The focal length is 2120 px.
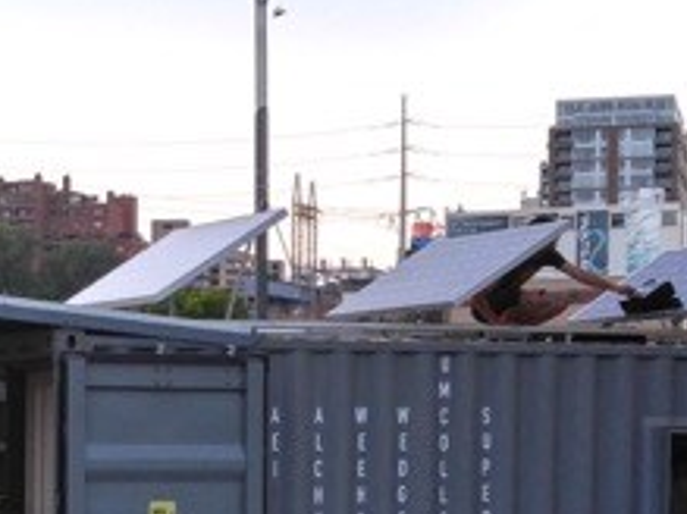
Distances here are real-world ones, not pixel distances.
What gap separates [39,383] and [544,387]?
2.90 metres

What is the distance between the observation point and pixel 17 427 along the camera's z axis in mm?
12499

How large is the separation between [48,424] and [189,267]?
1.97 metres

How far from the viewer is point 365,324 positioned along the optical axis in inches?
517

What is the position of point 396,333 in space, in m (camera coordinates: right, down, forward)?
(0.32, 0.46, 12.75)

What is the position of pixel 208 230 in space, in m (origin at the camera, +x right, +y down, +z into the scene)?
(-0.96, -0.19, 15.11)

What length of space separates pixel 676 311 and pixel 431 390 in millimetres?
2071

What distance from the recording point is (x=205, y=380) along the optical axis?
11482mm

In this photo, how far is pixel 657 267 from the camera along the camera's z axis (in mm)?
15097

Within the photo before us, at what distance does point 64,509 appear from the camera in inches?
440

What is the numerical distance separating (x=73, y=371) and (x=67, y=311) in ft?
1.04

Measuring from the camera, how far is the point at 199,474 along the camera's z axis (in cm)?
1142

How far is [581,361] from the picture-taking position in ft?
40.3

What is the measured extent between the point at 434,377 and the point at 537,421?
26.9 inches

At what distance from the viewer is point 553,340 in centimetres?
1263

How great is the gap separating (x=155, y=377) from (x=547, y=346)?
237cm

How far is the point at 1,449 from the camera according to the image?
41.8 feet

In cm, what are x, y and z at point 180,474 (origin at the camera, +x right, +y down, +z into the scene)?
(-88, 117, 1139)

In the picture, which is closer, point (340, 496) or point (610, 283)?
point (340, 496)
